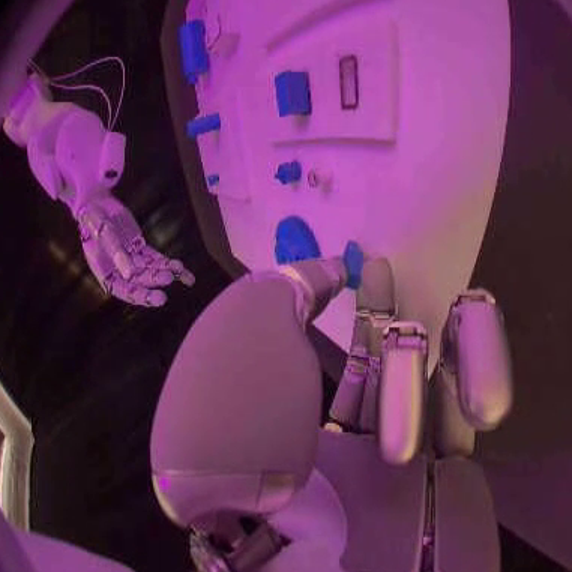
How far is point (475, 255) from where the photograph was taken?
7.6cm

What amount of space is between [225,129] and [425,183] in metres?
0.23

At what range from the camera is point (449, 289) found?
3.76 inches

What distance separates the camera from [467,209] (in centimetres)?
7.2

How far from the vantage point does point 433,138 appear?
0.241ft

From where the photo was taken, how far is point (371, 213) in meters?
0.12

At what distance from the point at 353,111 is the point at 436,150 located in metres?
0.05

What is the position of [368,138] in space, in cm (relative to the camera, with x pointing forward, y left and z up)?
(9.7, -4.3, 6.7)

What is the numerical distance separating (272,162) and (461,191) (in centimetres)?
16.1

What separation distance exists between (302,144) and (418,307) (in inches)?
5.15

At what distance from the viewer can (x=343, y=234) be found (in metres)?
0.15

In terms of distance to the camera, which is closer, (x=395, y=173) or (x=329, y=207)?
(x=395, y=173)

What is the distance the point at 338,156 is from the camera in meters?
0.13

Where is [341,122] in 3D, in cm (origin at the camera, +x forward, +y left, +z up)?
(10.6, -3.0, 8.0)

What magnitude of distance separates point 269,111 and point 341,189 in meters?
0.09

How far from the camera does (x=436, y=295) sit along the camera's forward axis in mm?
105

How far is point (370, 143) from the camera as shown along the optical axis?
0.10m

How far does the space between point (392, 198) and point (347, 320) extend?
0.11 meters

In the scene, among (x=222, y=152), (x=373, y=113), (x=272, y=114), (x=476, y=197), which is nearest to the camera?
(x=476, y=197)

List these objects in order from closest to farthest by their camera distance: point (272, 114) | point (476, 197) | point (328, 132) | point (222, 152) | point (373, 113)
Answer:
point (476, 197), point (373, 113), point (328, 132), point (272, 114), point (222, 152)

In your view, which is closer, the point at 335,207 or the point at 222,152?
the point at 335,207

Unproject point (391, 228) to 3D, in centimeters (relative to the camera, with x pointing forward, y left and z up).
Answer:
(11.6, -6.6, 3.1)

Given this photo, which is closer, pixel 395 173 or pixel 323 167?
pixel 395 173
